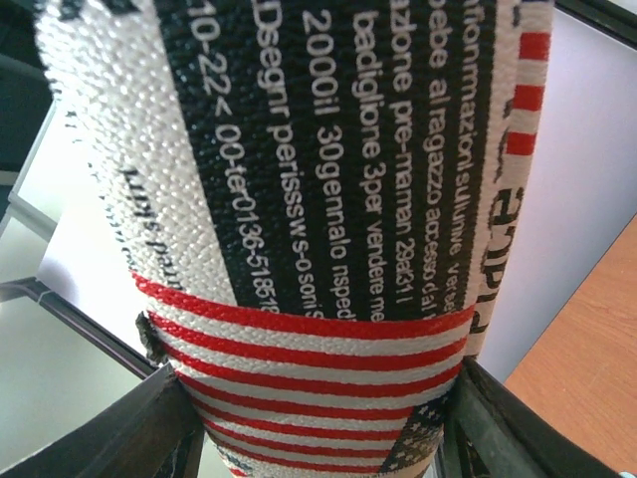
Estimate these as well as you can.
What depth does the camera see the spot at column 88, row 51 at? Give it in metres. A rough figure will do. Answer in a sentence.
The depth of the spot at column 88, row 51 is 0.05 m.
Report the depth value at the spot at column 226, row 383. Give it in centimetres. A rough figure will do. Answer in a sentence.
The spot at column 226, row 383 sits 7 cm from the camera.
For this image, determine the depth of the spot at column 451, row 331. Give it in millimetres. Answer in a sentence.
The range from the camera to the spot at column 451, row 331 is 68 mm.
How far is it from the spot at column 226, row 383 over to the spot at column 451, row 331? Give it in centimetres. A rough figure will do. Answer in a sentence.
In the real scene, the spot at column 226, row 383 and the spot at column 451, row 331 are separated by 4 cm, point to point.
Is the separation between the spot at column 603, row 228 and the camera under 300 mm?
No
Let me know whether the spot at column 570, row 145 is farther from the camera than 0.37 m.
Yes
